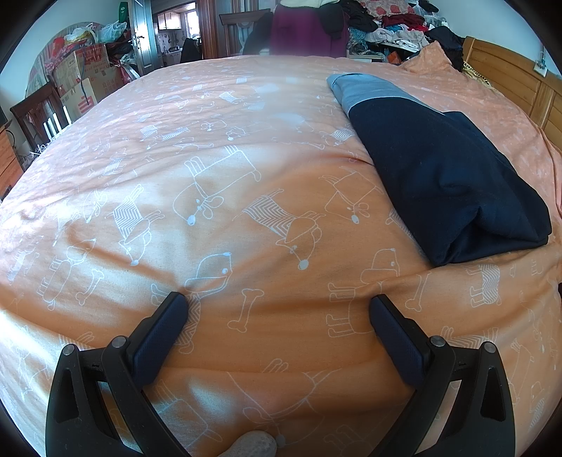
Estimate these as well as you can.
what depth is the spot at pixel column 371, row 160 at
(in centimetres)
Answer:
around 19.3 cm
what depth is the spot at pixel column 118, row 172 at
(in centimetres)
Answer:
around 17.6 cm
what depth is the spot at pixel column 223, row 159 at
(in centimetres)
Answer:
around 16.1 cm
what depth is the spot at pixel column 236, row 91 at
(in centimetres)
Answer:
around 32.8 cm
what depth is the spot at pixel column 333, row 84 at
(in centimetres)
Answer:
around 32.3 cm
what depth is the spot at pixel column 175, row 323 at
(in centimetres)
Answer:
around 9.0 cm
